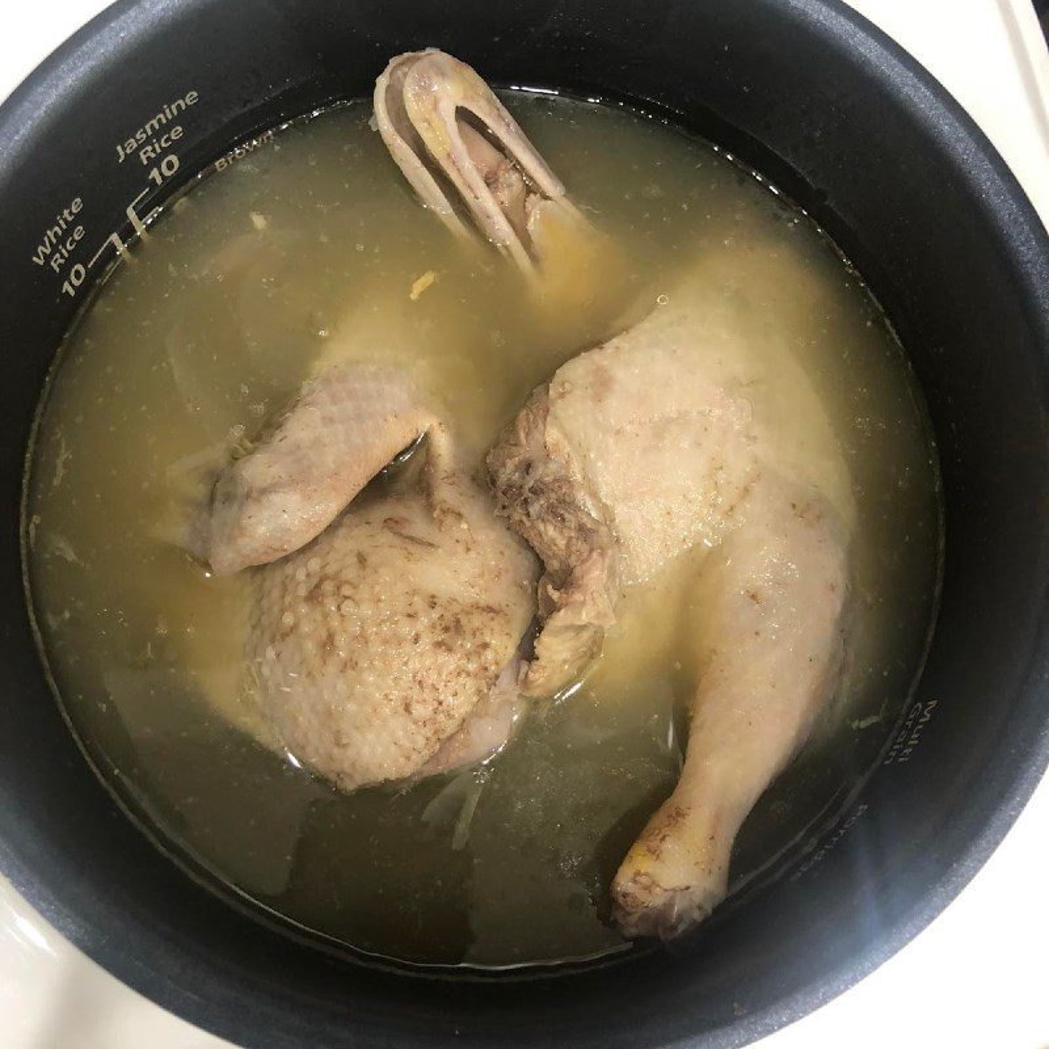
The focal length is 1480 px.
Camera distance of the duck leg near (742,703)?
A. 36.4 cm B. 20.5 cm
A
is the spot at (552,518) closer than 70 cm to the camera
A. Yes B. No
A
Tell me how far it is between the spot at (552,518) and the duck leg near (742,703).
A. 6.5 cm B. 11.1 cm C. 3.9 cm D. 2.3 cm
A
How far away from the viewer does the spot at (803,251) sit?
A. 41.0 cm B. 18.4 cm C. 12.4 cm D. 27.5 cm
A
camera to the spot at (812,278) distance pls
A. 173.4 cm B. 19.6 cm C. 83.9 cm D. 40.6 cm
D
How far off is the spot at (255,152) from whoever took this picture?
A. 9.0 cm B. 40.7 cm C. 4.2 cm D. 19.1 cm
B
